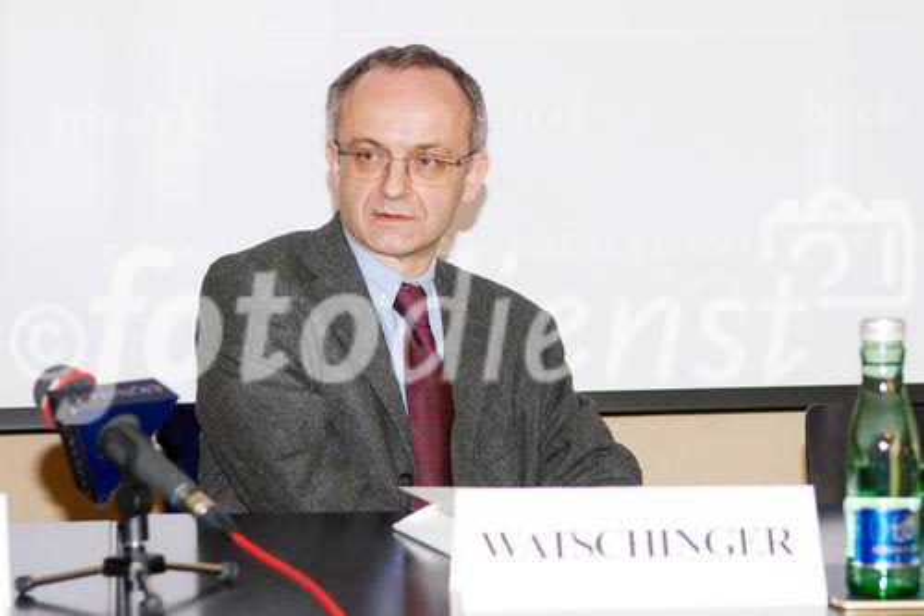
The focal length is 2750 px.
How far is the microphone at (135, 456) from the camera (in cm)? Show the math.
Edges: (38, 377), (236, 530)
Real span across the line of sight ≈ 15.3 cm
Span in the image = √((236 − 38)² + (530 − 377)²) = 250 px
Depth = focal length × real span / span in the image = 2750 × 15.3 / 250 = 168.3 cm
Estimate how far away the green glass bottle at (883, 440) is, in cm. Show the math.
Edges: (883, 317), (881, 598)
Real span across the line of sight ≈ 17.9 cm
Span in the image = √((883 − 881)² + (598 − 317)²) = 281 px
Depth = focal length × real span / span in the image = 2750 × 17.9 / 281 = 175.2 cm
